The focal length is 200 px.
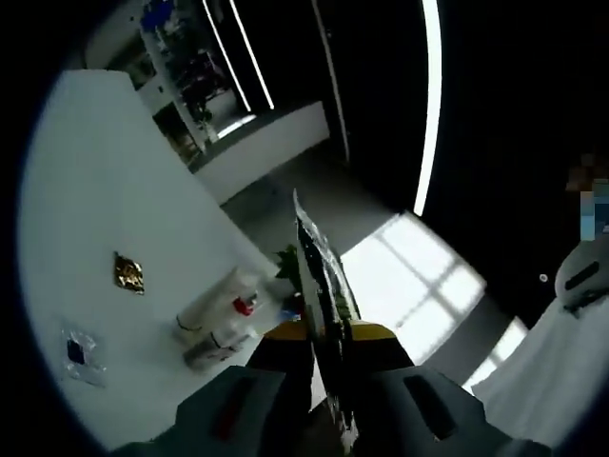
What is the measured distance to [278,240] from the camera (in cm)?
288.8

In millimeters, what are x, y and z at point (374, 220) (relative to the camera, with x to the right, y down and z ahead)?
(717, -199, 2798)

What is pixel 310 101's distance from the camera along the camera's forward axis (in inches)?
98.62

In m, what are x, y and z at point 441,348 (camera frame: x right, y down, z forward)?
(1.340, 1.309, 1.744)

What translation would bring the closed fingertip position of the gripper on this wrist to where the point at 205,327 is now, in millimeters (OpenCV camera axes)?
(-181, 93, 124)

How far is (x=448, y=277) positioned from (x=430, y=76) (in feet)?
7.36

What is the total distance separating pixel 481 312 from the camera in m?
1.82

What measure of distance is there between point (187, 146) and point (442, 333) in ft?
14.04

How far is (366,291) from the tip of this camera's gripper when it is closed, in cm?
233.5

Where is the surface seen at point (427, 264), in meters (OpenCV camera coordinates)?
(1.326, 0.380, 2.317)

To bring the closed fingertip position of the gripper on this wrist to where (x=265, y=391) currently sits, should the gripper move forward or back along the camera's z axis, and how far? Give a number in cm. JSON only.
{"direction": "back", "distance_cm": 7.7}

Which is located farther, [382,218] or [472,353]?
[382,218]

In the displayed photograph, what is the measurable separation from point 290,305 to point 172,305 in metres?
0.87

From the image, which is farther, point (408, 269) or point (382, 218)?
point (382, 218)

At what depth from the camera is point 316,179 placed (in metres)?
3.35

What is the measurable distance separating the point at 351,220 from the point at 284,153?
55.28 inches

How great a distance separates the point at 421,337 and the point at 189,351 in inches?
92.44

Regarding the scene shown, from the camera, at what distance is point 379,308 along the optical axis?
2.17 meters

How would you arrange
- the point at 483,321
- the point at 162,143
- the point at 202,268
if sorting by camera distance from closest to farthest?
the point at 202,268, the point at 162,143, the point at 483,321

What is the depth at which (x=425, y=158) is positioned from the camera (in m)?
1.78

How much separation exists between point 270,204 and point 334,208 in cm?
105.7

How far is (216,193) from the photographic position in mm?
2575

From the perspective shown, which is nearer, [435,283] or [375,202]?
[435,283]

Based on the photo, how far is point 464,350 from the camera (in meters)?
1.65

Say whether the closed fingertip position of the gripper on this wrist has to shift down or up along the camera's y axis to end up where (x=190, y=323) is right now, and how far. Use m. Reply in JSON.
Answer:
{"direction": "down", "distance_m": 0.081}

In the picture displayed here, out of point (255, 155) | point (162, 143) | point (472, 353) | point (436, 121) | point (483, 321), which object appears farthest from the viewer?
point (255, 155)

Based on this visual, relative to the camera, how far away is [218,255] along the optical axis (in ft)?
2.18
